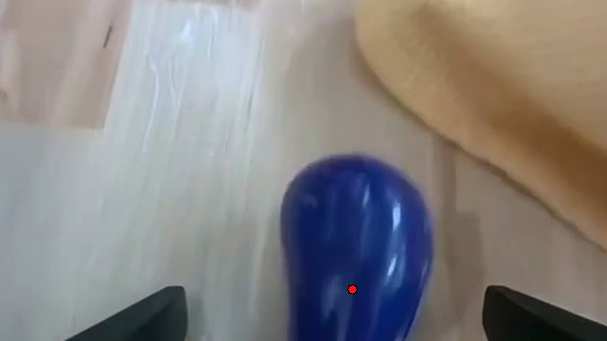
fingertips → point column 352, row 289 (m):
0.016
